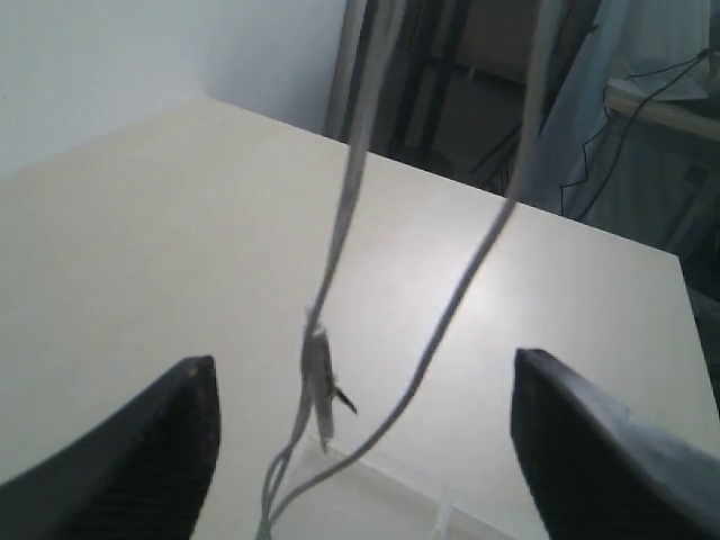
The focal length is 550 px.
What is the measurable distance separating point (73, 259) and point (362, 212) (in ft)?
0.985

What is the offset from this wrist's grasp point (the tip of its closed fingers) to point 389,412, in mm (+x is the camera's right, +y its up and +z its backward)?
(21, -88, -277)

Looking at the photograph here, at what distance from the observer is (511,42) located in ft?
11.519

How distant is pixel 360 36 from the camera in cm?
132.1

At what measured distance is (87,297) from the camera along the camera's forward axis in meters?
0.439

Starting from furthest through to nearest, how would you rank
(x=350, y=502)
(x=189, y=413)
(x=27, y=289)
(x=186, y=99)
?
(x=186, y=99)
(x=27, y=289)
(x=350, y=502)
(x=189, y=413)

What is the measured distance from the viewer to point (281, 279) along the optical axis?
1.653 ft

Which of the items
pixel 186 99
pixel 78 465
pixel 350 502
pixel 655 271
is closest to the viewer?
pixel 78 465

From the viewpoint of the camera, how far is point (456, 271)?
573mm

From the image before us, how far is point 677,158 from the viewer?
157.6 cm

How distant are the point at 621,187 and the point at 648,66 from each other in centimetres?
42.7

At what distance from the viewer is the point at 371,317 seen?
483 millimetres

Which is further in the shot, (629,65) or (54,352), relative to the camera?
(629,65)

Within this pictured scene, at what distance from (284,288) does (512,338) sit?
0.690ft

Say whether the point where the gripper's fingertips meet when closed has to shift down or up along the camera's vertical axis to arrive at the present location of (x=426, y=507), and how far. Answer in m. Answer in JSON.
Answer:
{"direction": "down", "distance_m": 0.129}

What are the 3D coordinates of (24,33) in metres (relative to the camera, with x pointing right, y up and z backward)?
(-0.314, 0.200, -0.526)

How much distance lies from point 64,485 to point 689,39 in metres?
2.055

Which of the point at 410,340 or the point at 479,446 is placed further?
the point at 410,340

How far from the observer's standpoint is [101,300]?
1.438ft

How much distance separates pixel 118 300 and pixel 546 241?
475mm

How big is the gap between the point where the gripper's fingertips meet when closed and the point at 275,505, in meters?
0.244

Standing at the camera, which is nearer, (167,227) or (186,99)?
(167,227)

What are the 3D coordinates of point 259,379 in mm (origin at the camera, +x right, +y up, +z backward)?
(-71, -97, -402)

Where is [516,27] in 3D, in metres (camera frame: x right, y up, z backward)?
(0.987, 1.351, -3.467)

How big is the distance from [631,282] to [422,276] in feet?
0.830

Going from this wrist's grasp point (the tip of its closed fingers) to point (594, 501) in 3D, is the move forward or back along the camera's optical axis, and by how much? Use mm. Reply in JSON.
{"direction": "back", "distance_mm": 36}

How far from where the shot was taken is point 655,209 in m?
1.706
